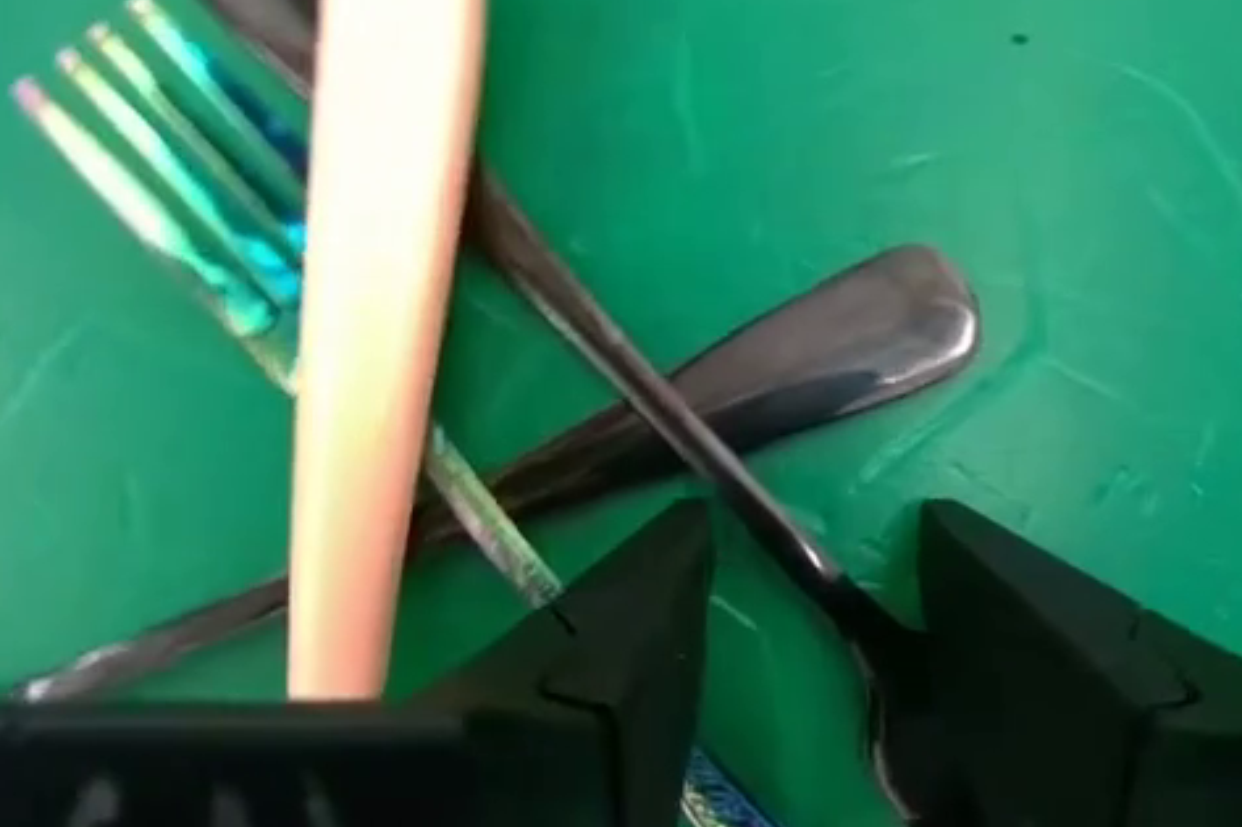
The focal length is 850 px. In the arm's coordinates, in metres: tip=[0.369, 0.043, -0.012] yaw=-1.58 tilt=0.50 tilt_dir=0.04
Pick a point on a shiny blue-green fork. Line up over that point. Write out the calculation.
Shiny blue-green fork: pixel (164, 140)
Where the gripper would land: (817, 535)
Offset right in the image ~ -0.079 m
Offset up in the image ~ 0.047 m
Image right, in the arm's axes = (cos(yaw), sin(yaw)) = (cos(-1.58), sin(-1.58)) = (-0.009, -1.000)
Image up, in the arm's axes = (-sin(yaw), cos(yaw)) = (1.000, -0.009)
Move = offset right * image right + offset up * image up = -0.079 * (-0.009, -1.000) + 0.047 * (1.000, -0.009) = (0.048, 0.079) m
Goal = tip + move = (0.369, 0.043) + (0.048, 0.079) = (0.417, 0.122) m
Distance to move = sqrt(0.048**2 + 0.079**2) = 0.092 m
Lined up to begin with (within 0.02 m)? 0.092 >= 0.02, so no
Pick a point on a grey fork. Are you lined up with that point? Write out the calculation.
Grey fork: pixel (673, 429)
Where the gripper would land: (817, 535)
Offset right in the image ~ -0.018 m
Offset up in the image ~ 0.013 m
Image right, in the arm's axes = (cos(yaw), sin(yaw)) = (cos(-1.58), sin(-1.58)) = (-0.009, -1.000)
Image up, in the arm's axes = (-sin(yaw), cos(yaw)) = (1.000, -0.009)
Move = offset right * image right + offset up * image up = -0.018 * (-0.009, -1.000) + 0.013 * (1.000, -0.009) = (0.013, 0.018) m
Goal = tip + move = (0.369, 0.043) + (0.013, 0.018) = (0.382, 0.061) m
Distance to move = sqrt(0.013**2 + 0.018**2) = 0.022 m
Lined up (within 0.02 m)? 0.022 >= 0.02, so no
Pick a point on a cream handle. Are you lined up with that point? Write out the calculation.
Cream handle: pixel (382, 284)
Where the gripper would land: (817, 535)
Offset right in the image ~ -0.044 m
Offset up in the image ~ 0.026 m
Image right, in the arm's axes = (cos(yaw), sin(yaw)) = (cos(-1.58), sin(-1.58)) = (-0.009, -1.000)
Image up, in the arm's axes = (-sin(yaw), cos(yaw)) = (1.000, -0.009)
Move = offset right * image right + offset up * image up = -0.044 * (-0.009, -1.000) + 0.026 * (1.000, -0.009) = (0.026, 0.044) m
Goal = tip + move = (0.369, 0.043) + (0.026, 0.044) = (0.395, 0.087) m
Distance to move = sqrt(0.026**2 + 0.044**2) = 0.051 m
Lined up (within 0.02 m)? 0.051 >= 0.02, so no
